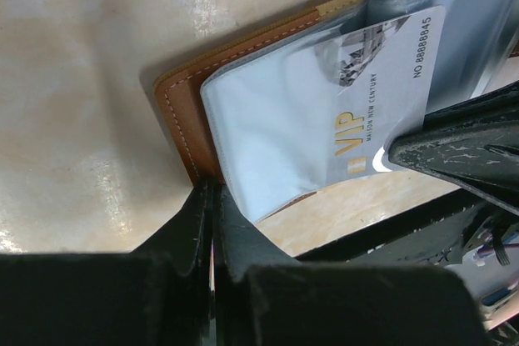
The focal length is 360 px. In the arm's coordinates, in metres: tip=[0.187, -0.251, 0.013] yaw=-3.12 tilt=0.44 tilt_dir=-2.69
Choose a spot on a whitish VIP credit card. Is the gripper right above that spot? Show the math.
Whitish VIP credit card: pixel (385, 83)
Spot straight below the gripper: (206, 185)
Error right in the picture ≈ 0.066 m
Error up in the picture ≈ 0.043 m
Picture right, in the arm's axes = (cos(yaw), sin(yaw)) = (cos(-3.12), sin(-3.12)) = (-1.000, -0.022)
Picture up, in the arm's axes = (-sin(yaw), cos(yaw)) = (0.022, -1.000)
Move = error right · picture right + error up · picture up = 0.066 · (-1.000, -0.022) + 0.043 · (0.022, -1.000) = (-0.065, -0.044) m
Goal = tip + move = (0.187, -0.251) + (-0.065, -0.044) = (0.122, -0.295) m
Length of the move = √((-0.065)² + (-0.044)²) = 0.078 m
Lined up (within 0.02 m)? 0.078 ≥ 0.02, so no
